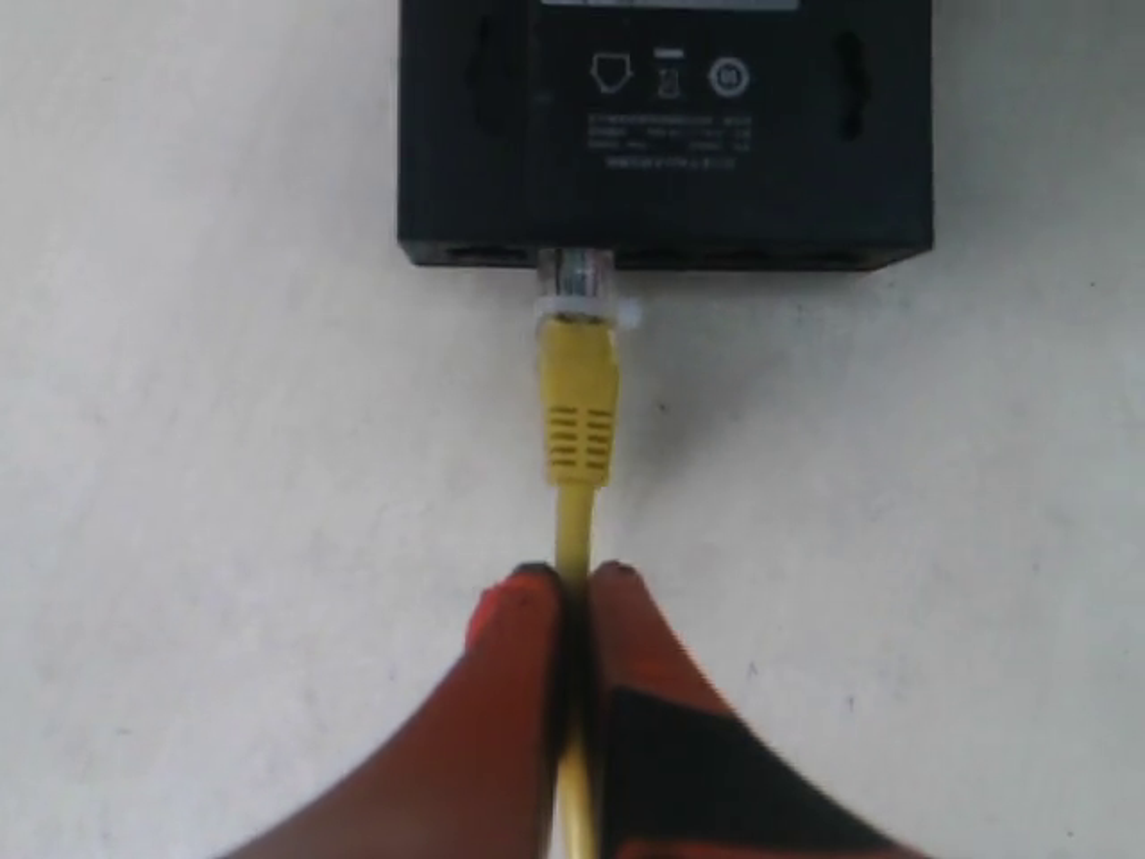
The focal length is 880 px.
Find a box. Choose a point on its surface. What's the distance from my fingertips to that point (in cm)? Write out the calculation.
Where the fingertips would meet: pixel (581, 624), depth ~ 12.0 cm
Box: pixel (716, 179), depth ~ 12.7 cm
Ahead = object depth - fingertip depth = 12.7 - 12.0 = 0.7 cm
Right of the fingertips ~ 2.0 cm
Down from the fingertips ~ -6.2 cm
Straight-line distance = sqrt(ahead**2 + right**2 + down**2) = sqrt(0.7**2 + 2.0**2 + (-6.2)**2) = 6.6 cm
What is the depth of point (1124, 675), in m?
0.16
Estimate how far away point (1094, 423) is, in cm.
15.8
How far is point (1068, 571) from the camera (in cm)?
15.7
